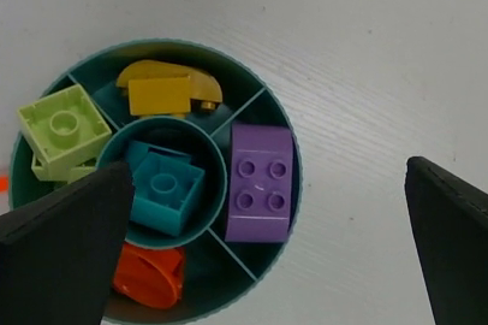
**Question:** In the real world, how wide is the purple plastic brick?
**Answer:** 3 cm

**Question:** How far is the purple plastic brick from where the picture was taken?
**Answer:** 24 cm

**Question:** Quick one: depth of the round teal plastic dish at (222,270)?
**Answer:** 29 cm

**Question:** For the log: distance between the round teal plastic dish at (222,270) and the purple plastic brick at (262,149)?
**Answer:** 9 cm

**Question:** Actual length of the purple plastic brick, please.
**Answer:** 6 cm

